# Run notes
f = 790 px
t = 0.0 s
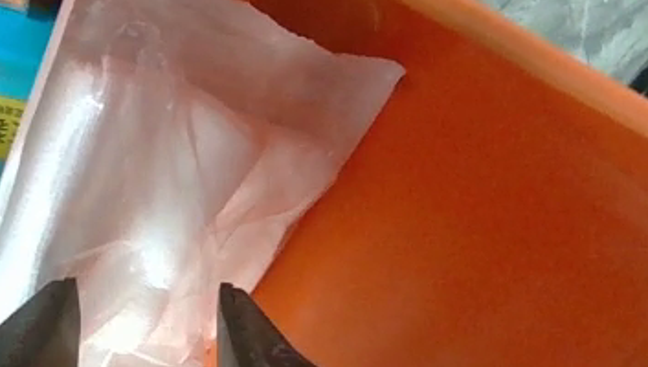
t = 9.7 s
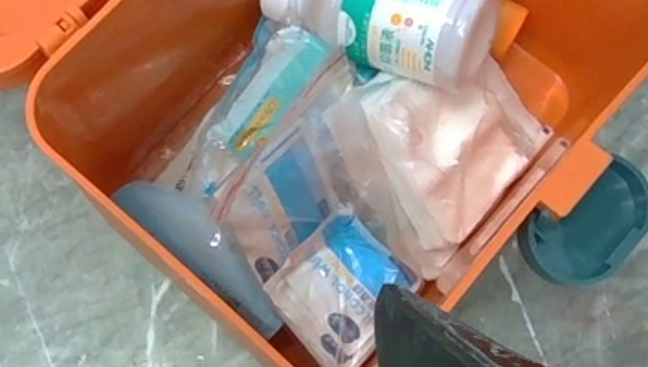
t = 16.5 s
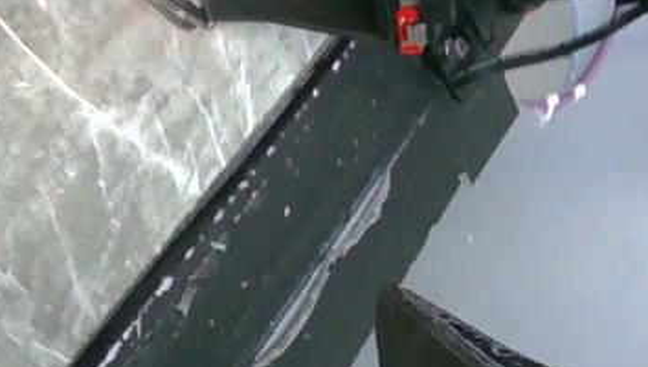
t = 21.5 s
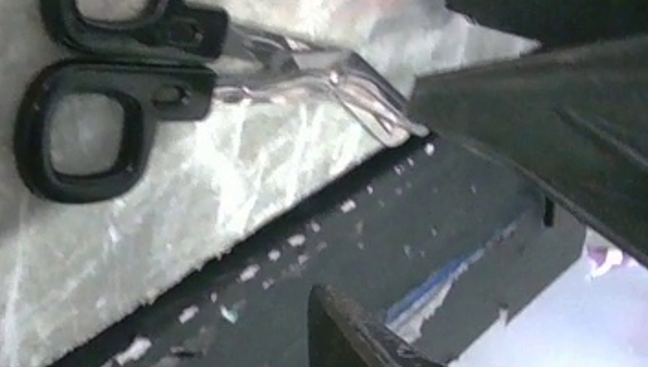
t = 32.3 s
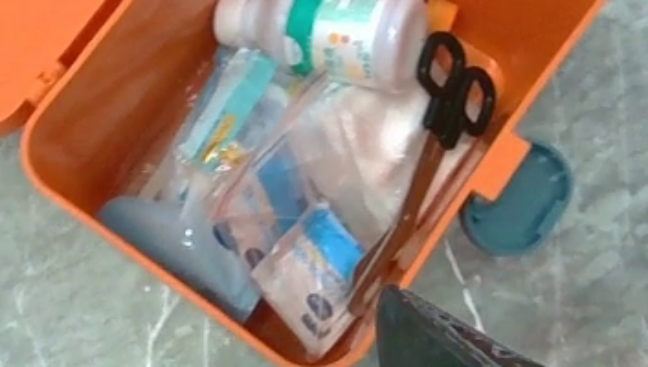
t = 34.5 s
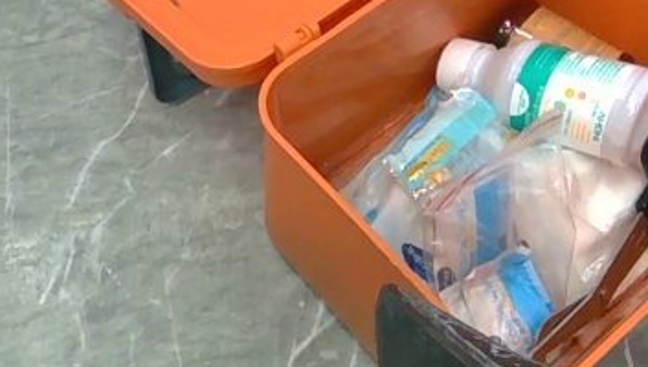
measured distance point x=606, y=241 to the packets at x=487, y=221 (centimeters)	7
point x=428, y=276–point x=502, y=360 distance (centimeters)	25
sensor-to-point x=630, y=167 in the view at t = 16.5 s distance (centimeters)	63
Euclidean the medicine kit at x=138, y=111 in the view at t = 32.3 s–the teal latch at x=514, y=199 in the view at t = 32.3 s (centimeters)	18
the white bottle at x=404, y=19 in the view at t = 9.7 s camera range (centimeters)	33
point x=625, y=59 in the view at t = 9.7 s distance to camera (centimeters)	36
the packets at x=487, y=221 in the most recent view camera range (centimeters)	35
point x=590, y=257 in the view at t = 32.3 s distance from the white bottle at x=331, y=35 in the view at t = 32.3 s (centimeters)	18
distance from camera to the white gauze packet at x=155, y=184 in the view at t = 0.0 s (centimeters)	14
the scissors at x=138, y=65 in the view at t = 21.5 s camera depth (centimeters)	16
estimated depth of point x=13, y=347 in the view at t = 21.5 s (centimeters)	17
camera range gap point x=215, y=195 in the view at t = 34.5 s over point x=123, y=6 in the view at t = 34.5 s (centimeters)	7
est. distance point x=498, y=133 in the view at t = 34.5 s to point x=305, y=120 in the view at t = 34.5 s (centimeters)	9
